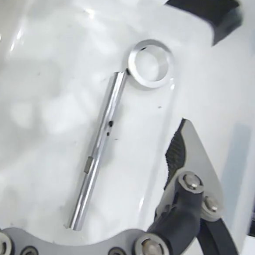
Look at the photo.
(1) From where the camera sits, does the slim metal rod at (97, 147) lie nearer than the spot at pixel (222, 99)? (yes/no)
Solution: Yes.
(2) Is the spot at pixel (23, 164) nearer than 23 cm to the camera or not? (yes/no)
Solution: Yes.
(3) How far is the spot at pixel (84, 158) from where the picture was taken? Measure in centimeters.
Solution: About 19.9 cm from the camera.
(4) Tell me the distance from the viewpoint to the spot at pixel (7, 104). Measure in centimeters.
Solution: Approximately 16.9 cm.
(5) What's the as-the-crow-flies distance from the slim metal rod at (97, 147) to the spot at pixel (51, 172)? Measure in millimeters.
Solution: Best guess: 50 mm.
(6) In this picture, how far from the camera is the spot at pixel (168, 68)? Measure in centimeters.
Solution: I'd say 22.2 cm.
